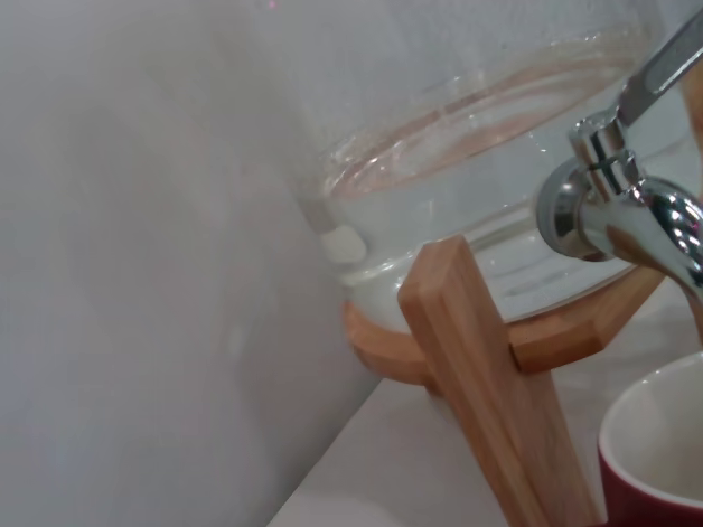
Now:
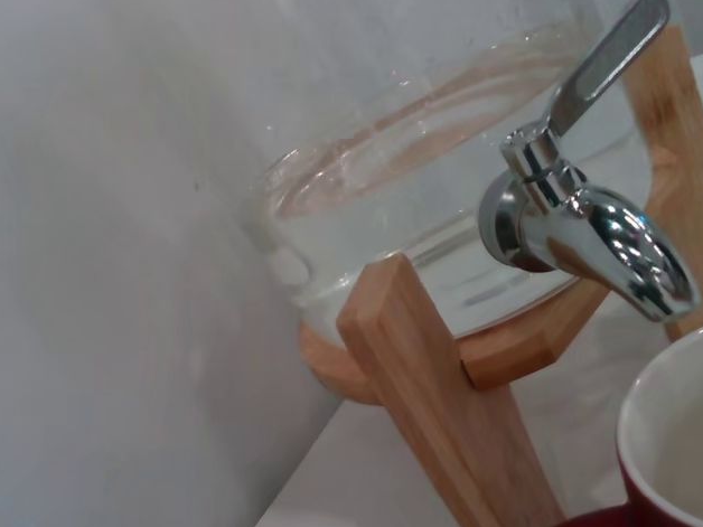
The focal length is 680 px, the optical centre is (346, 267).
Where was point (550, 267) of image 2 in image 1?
[605, 256]
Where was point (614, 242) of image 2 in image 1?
[674, 230]
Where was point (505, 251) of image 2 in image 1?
[561, 239]
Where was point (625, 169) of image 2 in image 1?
[677, 169]
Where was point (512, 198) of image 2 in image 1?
[570, 188]
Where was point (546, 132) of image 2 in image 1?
[615, 121]
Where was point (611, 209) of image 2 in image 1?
[672, 199]
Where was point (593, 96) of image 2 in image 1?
[661, 90]
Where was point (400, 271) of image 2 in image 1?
[459, 251]
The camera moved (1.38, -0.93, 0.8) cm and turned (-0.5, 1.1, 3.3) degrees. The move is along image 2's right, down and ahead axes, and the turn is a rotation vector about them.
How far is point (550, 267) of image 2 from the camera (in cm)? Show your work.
Match in image 1: (605, 256)
Lens distortion: small
Without the rotation = (605, 256) rotated by (0.5, -1.1, -3.3) degrees = (589, 236)
Disparity in x = 589 − 550 = 39 px
Pixels from centre = 589 − 346 = 243 px
Depth = (focal length × move right − pixels from centre × move ahead) / disparity = (680 × 1.38 − 243 × 0.8) / 39 = (938.4 − 194.4) / 39 = 744 / 39 = 19.1 cm
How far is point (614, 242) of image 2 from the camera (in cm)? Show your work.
Match in image 1: (674, 230)
Lens distortion: small
Without the rotation = (674, 230) rotated by (0.5, -1.1, -3.3) degrees = (655, 206)
Disparity in x = 655 − 614 = 41 px
Pixels from centre = 655 − 346 = 309 px
Depth = (focal length × move right − pixels from centre × move ahead) / disparity = (680 × 1.38 − 309 × 0.8) / 41 = (938.4 − 247.2) / 41 = 691.2 / 41 = 16.9 cm
